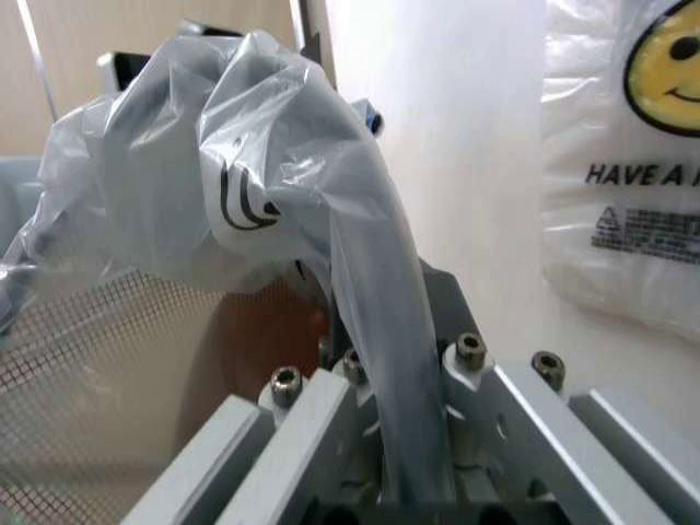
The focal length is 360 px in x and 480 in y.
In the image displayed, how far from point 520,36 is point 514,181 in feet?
0.45

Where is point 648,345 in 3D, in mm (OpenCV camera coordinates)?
(315, 63, 367)

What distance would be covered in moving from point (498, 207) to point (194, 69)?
18.92 inches

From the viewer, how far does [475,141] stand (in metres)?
0.54

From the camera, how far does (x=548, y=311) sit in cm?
47.4

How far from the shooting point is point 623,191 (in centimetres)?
34.5

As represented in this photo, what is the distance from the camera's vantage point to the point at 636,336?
377 mm

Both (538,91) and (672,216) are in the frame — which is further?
(538,91)

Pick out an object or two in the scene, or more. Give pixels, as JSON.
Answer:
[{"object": "garbage bag", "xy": [372, 307]}]

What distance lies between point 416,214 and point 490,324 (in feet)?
0.74

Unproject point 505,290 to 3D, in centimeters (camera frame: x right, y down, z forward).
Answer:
(24.1, 2.9, 53.7)

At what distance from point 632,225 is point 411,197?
41.7 centimetres

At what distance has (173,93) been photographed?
131 millimetres

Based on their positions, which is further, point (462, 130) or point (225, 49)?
point (462, 130)

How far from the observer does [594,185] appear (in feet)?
1.20

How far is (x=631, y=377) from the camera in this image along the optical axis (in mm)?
392

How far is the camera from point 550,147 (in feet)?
1.31

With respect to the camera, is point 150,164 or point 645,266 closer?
point 150,164
